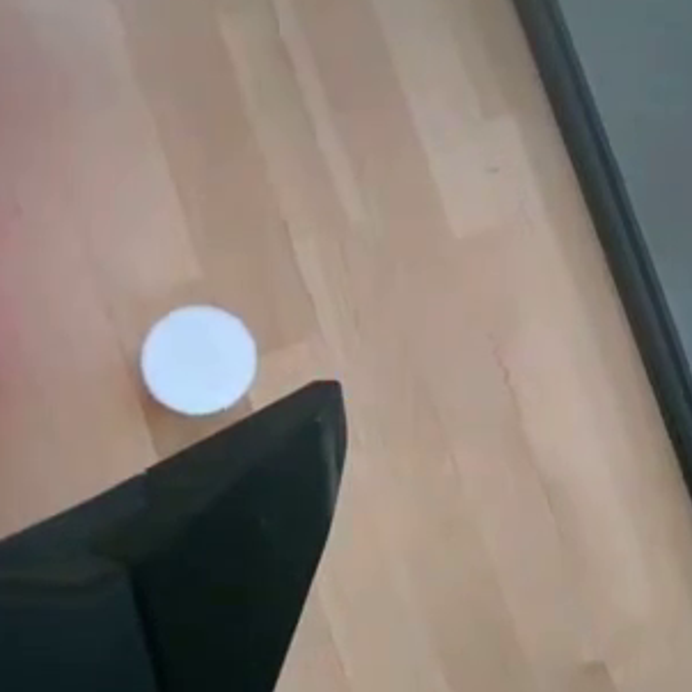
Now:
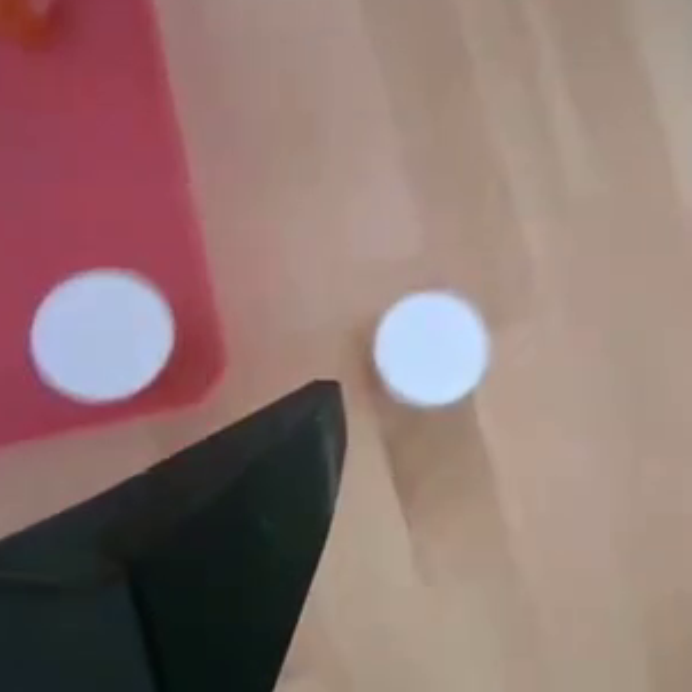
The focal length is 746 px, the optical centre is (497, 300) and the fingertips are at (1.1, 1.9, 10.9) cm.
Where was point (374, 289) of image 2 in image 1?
[141, 309]
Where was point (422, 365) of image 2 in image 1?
[192, 374]
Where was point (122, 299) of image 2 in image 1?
out of view
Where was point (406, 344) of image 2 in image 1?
[174, 355]
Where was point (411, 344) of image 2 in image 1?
[179, 354]
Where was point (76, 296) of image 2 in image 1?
out of view
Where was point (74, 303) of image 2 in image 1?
out of view
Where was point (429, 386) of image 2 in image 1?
[198, 395]
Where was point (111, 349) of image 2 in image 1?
out of view
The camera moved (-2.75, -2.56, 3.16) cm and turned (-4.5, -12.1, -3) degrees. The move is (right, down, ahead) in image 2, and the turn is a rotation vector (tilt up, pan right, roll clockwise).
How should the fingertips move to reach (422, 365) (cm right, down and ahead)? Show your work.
Match in image 1: (192, 374)
Lens distortion: small
With the camera's turn undone = (192, 374) rotated by (4.5, 12.1, 3) degrees = (363, 301)
Parallax in y = 301 - 365 = -64 px
Pixels from centre = 301 - 300 = 1 px
Depth = (focal length * move down - pixels from centre * move ahead) / parallax = (746 * (-2.56) - 1 * 3.16) / (-64) = (-1909.76 - 3.16) / (-64) = -1912.92 / (-64) = 29.9 cm
Right of the camera = (x - centre x) * depth / focal length = (422 - 497) * 29.9 / 746 = -3.0 cm
Down from the camera = (y - centre y) * depth / focal length = (365 - 300) * 29.9 / 746 = 2.6 cm
Offset = (right, down, depth) - fingertips = (-3.0, 2.6, 29.9) - (1.1, 1.9, 10.9) = (-4.1, 0.7, 19.0) cm
Would the fingertips close on that exact spot? no
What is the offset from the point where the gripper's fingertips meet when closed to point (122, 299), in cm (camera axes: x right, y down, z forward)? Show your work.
Match in image 1: out of view, so can't triangulate
Depth ≈ 26.1 cm
Right of the camera = (x - centre x) * depth / focal length = (122 - 497) * 26.1 / 746 = -13.1 cm
Down from the camera = (y - centre y) * depth / focal length = (299 - 300) * 26.1 / 746 = 0.0 cm
Offset = (right, down, depth) - fingertips = (-13.1, 0.0, 26.1) - (1.1, 1.9, 10.9) = (-14.2, -1.9, 15.2) cm
Would the fingertips close on that exact spot? no
